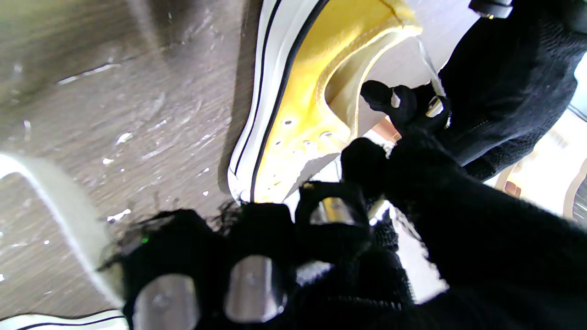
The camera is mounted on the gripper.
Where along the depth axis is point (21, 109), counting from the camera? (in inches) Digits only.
3.2
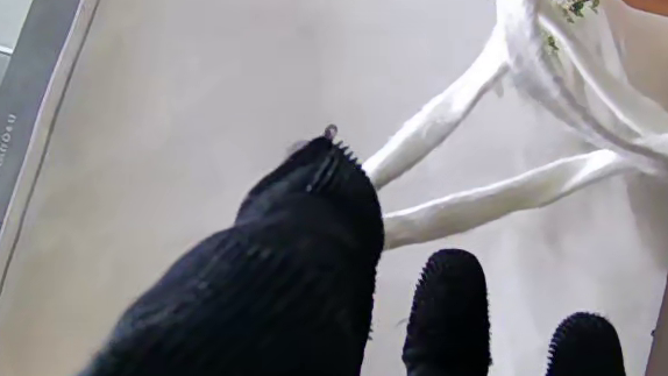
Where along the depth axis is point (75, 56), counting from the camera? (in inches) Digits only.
20.1
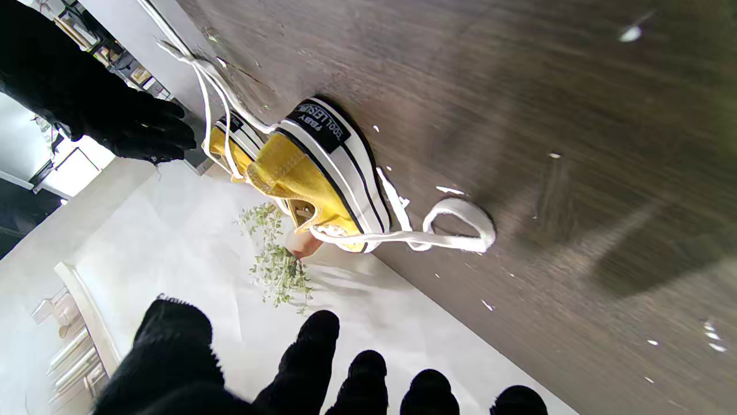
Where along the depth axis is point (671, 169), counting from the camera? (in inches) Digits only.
3.0
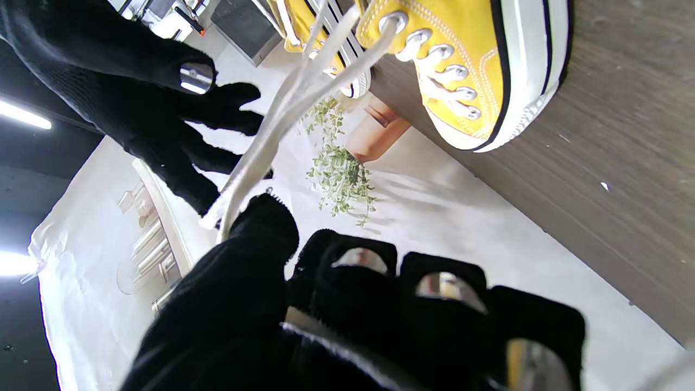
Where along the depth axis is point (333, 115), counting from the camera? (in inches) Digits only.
22.6
